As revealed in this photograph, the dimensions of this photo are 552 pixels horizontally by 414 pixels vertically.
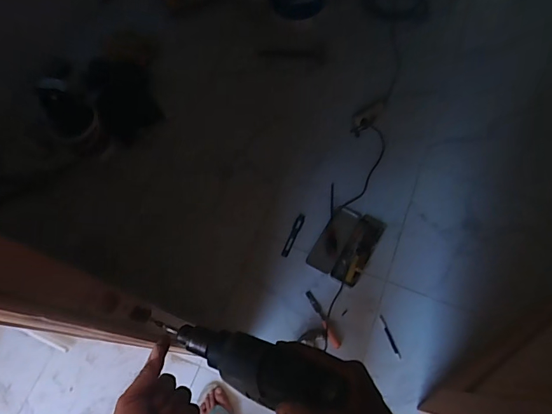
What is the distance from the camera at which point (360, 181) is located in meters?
1.58

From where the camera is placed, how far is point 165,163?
1585 mm

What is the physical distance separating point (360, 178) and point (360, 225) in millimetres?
221

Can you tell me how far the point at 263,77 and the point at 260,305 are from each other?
958 millimetres

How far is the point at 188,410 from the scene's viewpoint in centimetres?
47.6

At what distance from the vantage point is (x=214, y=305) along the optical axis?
1424 mm

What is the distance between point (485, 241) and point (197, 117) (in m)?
1.19

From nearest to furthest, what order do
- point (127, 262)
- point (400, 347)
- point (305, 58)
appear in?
point (400, 347)
point (127, 262)
point (305, 58)

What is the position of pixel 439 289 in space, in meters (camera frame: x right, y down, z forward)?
(0.612, 0.309, 1.465)

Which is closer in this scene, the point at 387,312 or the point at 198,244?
the point at 387,312

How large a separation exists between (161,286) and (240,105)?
2.580ft

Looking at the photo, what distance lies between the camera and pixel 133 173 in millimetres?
1582

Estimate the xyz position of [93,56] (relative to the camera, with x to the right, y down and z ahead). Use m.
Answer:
(-0.855, -0.709, 1.832)

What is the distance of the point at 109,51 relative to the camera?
1840mm

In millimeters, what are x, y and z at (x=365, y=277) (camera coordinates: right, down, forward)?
(322, 252, 1398)

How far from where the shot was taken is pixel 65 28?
1.77 meters

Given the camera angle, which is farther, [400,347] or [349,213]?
[349,213]

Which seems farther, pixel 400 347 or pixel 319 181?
pixel 319 181

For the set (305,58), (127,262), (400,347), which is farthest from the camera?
(305,58)

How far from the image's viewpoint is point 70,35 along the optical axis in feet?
5.87

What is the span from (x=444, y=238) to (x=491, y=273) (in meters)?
0.21

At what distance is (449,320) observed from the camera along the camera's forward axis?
1.40 m

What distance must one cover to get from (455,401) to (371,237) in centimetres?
58.6
